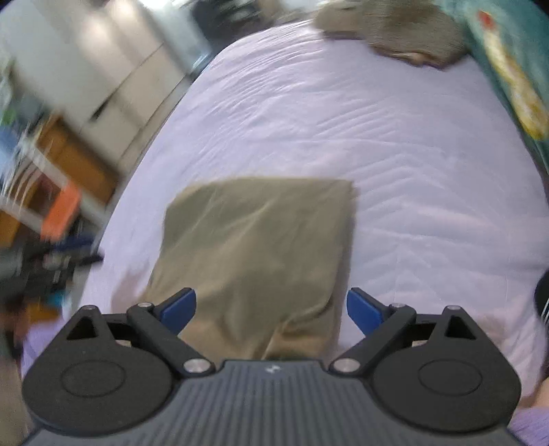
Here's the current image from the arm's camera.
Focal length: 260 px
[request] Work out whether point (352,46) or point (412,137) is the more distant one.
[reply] point (352,46)
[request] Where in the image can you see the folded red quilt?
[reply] I don't see a folded red quilt.
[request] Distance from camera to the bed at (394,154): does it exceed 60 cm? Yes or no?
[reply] no
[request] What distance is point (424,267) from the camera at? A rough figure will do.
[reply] 23 cm
